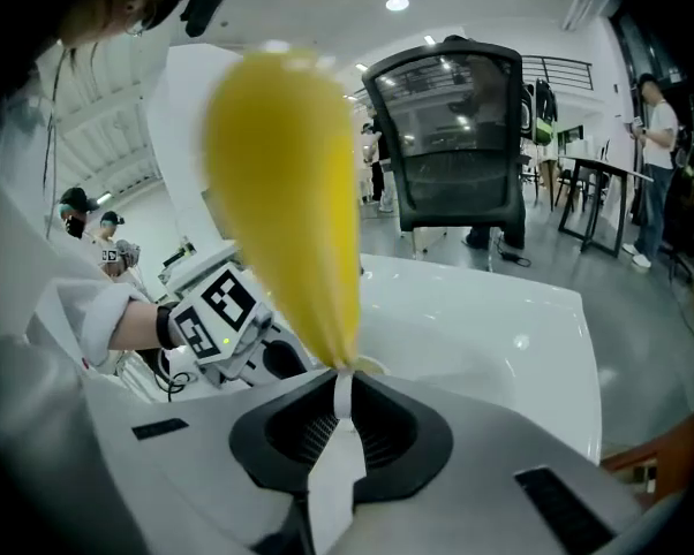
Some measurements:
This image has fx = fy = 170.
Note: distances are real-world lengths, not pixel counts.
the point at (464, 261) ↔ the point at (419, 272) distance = 105.0 cm
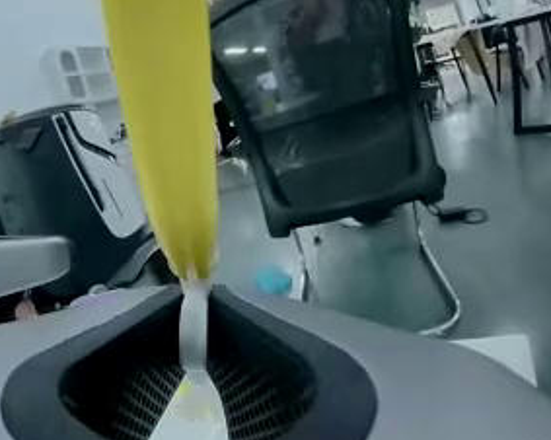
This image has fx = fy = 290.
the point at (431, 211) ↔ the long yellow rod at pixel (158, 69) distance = 154.9 cm
